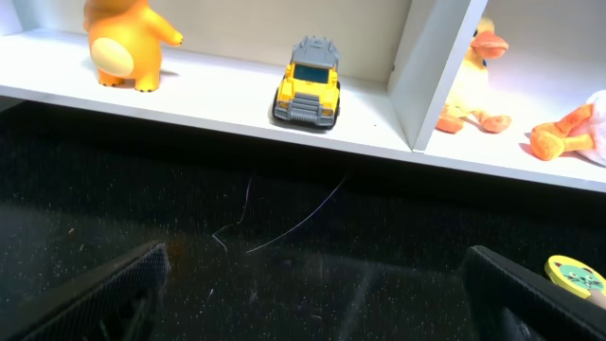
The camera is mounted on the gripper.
[request] Were the orange toy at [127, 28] swapped with the yellow truck, would the orange toy move toward the right side of the frame?
1: yes
2: no
[reply] 1
[request] Which side of the yellow truck, left or right from the camera's view, is farther from the orange toy for a hand to reach in?
1: right
2: left
[reply] 1
